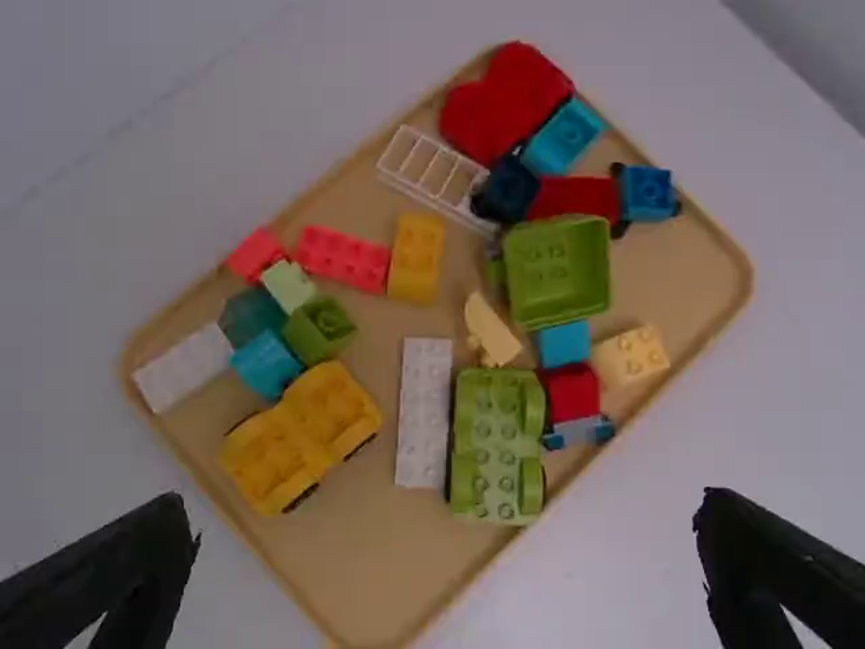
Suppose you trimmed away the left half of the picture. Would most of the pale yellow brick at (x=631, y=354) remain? yes
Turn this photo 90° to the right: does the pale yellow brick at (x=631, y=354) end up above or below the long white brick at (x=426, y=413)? below
